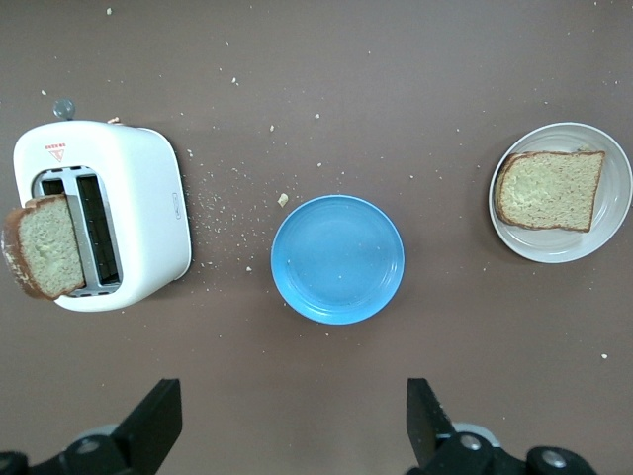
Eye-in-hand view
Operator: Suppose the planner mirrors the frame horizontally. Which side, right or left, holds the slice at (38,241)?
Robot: right
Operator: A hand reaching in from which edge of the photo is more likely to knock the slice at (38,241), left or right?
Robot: left
